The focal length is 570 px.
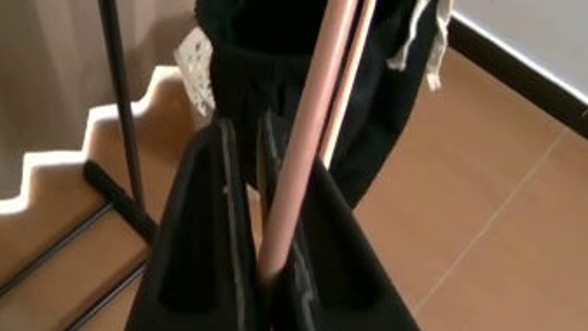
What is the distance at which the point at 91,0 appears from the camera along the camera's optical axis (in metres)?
1.057

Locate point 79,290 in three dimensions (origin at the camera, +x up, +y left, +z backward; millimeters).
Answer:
(-264, 452, -1156)

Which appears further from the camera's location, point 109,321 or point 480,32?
point 480,32

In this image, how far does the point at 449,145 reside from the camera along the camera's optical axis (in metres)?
1.500

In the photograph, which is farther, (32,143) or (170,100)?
(170,100)

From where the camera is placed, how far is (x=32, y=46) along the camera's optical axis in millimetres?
953

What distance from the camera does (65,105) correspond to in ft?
3.753

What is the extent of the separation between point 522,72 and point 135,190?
42.07 inches

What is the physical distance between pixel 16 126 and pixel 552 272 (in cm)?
121.0

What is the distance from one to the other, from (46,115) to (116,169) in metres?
0.228

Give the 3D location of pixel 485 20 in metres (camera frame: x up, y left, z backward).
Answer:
(0.380, -0.490, -1.577)

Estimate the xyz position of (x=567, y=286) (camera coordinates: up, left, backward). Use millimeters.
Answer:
(-264, -586, -1344)

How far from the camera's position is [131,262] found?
120.1 centimetres

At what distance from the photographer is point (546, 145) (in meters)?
1.548

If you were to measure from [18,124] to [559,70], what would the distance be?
1.303 m

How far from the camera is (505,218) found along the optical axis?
1.413 metres

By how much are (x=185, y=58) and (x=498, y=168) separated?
32.48 inches

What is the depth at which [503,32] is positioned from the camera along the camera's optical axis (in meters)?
1.569

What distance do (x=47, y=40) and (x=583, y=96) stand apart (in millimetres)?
1277

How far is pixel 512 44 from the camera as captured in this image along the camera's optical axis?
1573 mm
